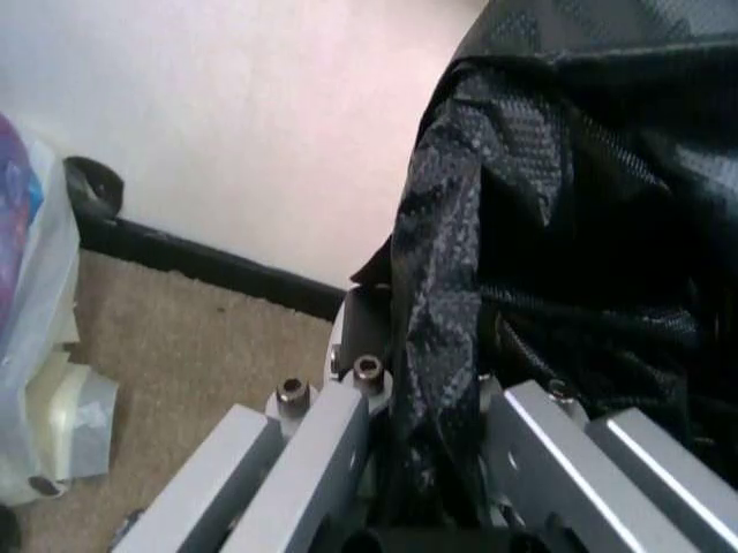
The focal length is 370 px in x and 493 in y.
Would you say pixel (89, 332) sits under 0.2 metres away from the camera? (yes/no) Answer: No
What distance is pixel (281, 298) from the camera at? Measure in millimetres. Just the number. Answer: 561
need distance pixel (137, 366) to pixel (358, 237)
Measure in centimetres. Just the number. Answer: 29.5
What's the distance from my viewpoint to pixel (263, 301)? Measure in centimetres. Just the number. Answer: 56.0
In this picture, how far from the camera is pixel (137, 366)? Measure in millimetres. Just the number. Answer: 443
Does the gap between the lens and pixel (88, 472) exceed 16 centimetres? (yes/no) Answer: Yes
